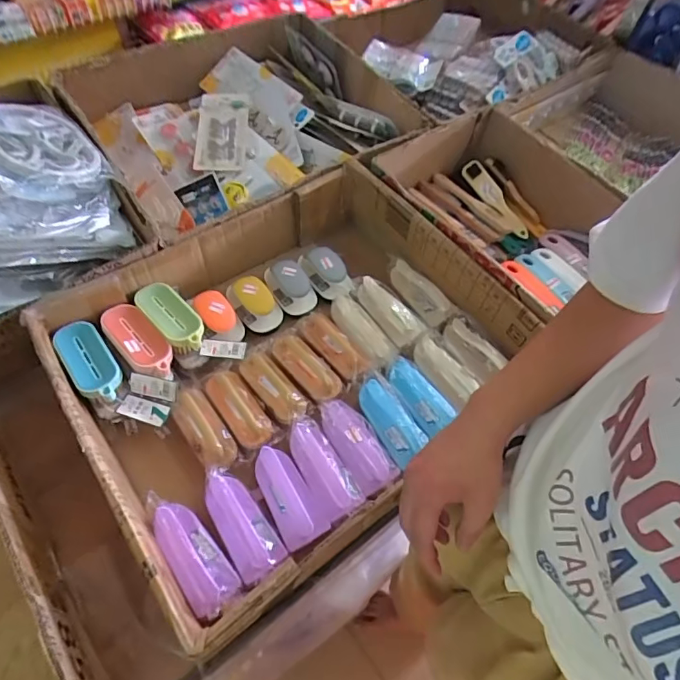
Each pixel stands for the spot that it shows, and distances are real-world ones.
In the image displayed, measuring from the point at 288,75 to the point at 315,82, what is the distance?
0.372 ft

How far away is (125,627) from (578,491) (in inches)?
20.72

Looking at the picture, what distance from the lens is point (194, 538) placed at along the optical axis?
58.8 centimetres

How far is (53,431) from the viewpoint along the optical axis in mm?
745

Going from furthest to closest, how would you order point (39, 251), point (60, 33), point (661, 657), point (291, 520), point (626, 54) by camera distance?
point (60, 33) > point (626, 54) > point (39, 251) > point (291, 520) > point (661, 657)

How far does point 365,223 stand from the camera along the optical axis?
0.870 meters

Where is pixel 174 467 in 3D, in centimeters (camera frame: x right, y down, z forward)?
(-23.7, 18.2, 69.2)

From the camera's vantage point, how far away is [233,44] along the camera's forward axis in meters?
1.129

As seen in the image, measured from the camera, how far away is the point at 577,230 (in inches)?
35.83

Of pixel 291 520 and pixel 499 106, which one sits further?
pixel 499 106

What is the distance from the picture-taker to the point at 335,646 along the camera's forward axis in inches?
46.02

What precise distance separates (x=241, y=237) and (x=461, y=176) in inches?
17.74

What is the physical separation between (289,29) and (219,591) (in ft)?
3.872

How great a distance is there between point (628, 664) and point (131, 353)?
643 mm

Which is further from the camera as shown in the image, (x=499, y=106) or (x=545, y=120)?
(x=545, y=120)

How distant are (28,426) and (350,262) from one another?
0.599 m

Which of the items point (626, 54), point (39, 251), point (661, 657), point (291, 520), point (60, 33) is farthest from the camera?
point (60, 33)

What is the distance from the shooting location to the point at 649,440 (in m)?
0.312

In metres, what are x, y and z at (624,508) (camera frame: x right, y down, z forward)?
(0.194, 0.115, 0.330)

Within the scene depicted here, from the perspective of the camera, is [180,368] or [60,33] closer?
[180,368]

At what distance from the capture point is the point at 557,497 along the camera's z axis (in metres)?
0.406

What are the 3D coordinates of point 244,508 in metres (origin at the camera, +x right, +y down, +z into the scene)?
(-0.120, 0.211, 0.605)

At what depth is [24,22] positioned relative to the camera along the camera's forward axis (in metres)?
1.701
